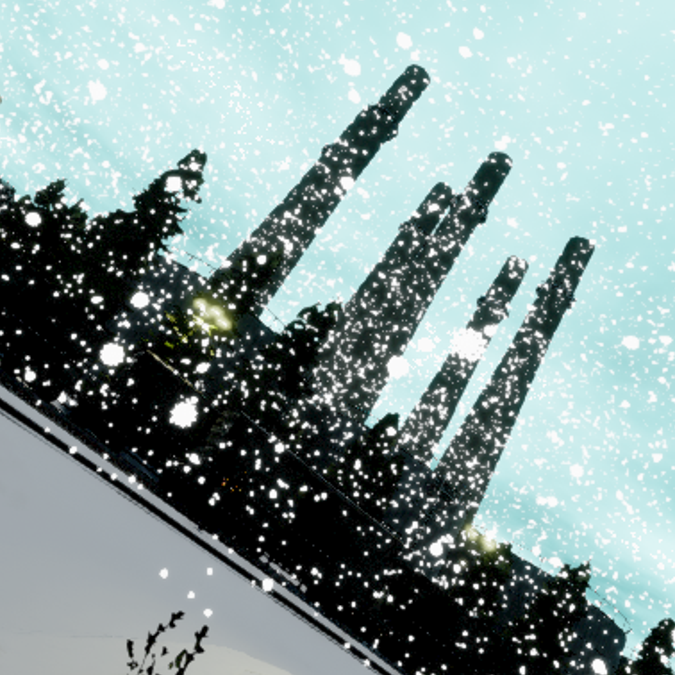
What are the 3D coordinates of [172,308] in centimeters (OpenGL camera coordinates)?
(-1232, 235, -4198)

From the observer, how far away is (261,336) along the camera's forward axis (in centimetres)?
4370

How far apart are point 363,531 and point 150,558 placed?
2080 centimetres

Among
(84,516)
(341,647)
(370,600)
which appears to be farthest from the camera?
(370,600)

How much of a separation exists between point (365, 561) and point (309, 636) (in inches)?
497

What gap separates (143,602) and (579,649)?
59.6 m

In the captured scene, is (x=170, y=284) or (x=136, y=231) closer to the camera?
(x=136, y=231)

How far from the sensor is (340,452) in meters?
51.0

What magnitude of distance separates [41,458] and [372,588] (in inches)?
849

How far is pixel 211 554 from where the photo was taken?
1941 cm

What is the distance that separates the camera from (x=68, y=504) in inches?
372

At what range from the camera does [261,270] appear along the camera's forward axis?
36.8m

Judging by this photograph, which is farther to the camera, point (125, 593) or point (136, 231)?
point (136, 231)

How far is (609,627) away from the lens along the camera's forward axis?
57.4 meters

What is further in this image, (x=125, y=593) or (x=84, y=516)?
(x=84, y=516)

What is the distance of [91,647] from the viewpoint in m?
3.31

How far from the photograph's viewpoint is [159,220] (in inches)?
1581

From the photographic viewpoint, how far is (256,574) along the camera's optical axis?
22.0 meters

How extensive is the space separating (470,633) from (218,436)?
1705 cm

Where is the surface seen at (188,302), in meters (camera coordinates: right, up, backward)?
(-11.20, 2.76, -42.21)

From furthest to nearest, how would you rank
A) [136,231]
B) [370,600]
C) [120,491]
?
1. [136,231]
2. [370,600]
3. [120,491]

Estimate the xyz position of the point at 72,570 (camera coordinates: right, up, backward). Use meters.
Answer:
(-2.66, -2.28, -5.94)

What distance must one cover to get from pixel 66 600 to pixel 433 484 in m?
47.1
